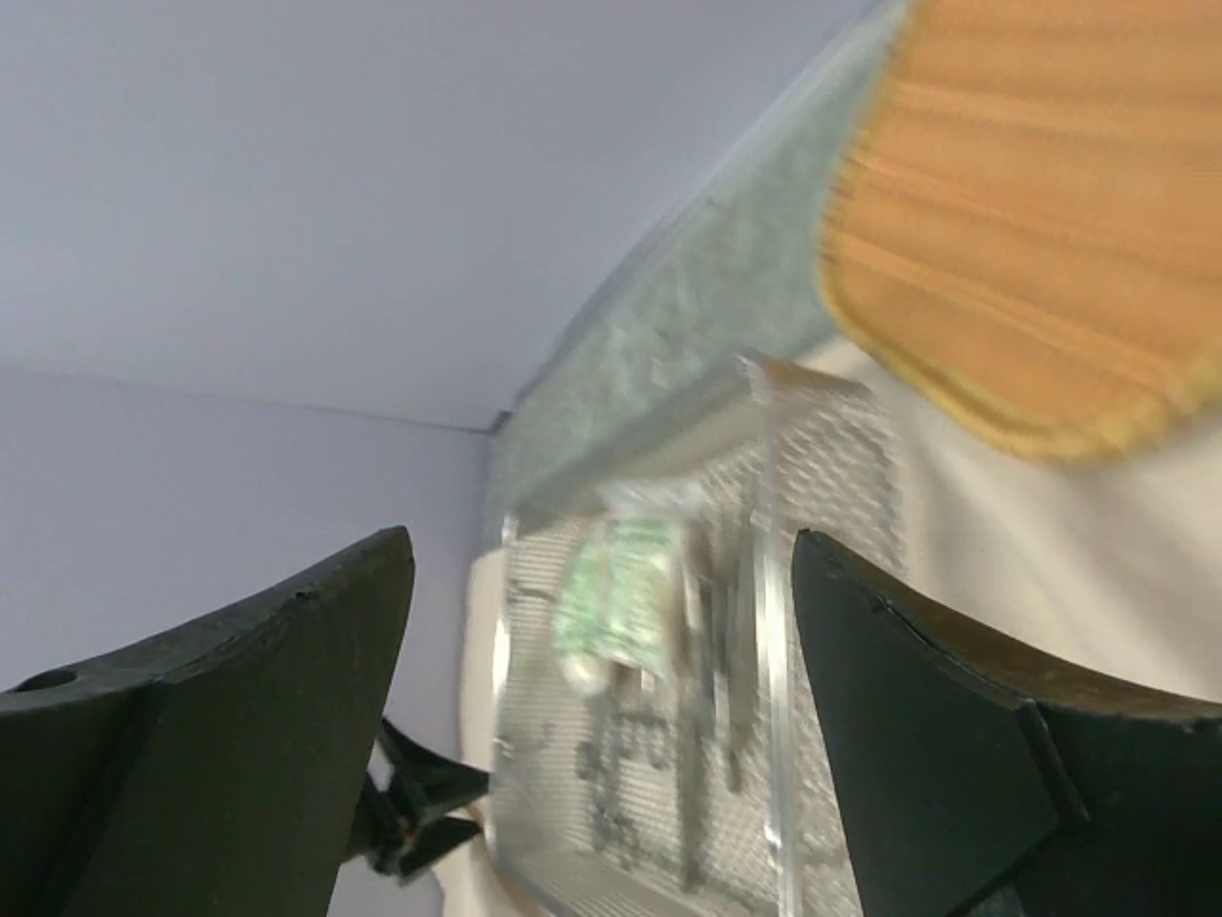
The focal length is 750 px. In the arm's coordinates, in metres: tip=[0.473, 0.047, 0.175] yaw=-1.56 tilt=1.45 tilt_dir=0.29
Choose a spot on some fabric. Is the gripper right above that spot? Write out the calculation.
Fabric: at (1020, 243)
Going straight down, the gripper lands at: (1127, 612)
Offset right in the picture ≈ 0.005 m (measured parallel to the ground, though from here the point appears left of the landing spot)
Offset up in the picture ≈ 0.119 m
Picture right, in the arm's axes = (cos(yaw), sin(yaw)) = (cos(-1.56), sin(-1.56)) = (0.011, -1.000)
Picture up, in the arm's axes = (-sin(yaw), cos(yaw)) = (1.000, 0.011)
Move = offset right * picture right + offset up * picture up = 0.005 * (0.011, -1.000) + 0.119 * (1.000, 0.011) = (0.119, -0.004) m
Target = tip + move = (0.473, 0.047) + (0.119, -0.004) = (0.592, 0.043) m
Distance to move = sqrt(0.119^2 + (-0.004)^2) = 0.119 m
Lined up (within 0.02 m)? 0.119 >= 0.02, so no
